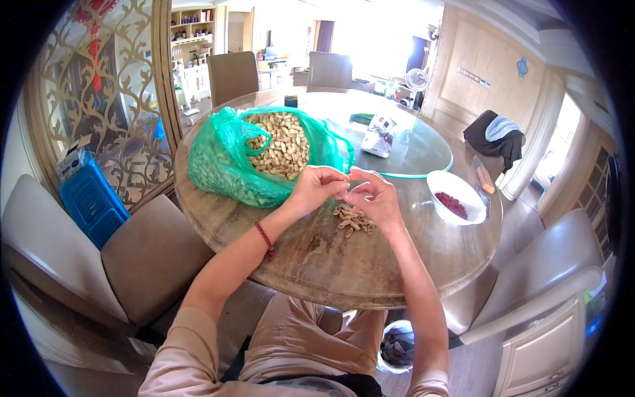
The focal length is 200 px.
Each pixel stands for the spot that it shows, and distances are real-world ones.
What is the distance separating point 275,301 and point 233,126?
0.493 m

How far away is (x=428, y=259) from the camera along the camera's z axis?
375 millimetres

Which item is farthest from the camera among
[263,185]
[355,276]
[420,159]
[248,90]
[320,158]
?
[248,90]

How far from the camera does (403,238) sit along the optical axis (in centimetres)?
31.3

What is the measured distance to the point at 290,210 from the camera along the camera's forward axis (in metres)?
0.331

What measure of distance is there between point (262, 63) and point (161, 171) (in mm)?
3474

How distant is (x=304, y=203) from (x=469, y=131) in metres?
1.572

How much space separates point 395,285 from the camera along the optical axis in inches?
13.26

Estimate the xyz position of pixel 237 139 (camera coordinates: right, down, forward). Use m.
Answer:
(-0.152, -0.133, 0.389)

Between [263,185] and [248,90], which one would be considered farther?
[248,90]

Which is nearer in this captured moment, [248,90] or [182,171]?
[182,171]

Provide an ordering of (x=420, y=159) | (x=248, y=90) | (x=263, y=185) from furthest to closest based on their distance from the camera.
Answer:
(x=248, y=90), (x=420, y=159), (x=263, y=185)

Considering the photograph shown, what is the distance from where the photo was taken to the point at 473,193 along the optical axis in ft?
1.513

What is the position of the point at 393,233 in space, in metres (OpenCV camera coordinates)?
(0.138, 0.049, 0.319)

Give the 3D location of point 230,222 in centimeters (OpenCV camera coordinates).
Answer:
(-17.2, 4.1, 40.6)

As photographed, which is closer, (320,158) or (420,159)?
(320,158)

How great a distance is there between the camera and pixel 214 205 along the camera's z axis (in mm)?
440

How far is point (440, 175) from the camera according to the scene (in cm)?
50.8

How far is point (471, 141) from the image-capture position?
3.617ft

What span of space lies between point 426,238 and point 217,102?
158.2 centimetres

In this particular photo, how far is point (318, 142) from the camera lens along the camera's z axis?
1.513 feet

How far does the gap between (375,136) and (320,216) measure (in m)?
0.295

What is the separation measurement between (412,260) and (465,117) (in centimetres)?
259.0
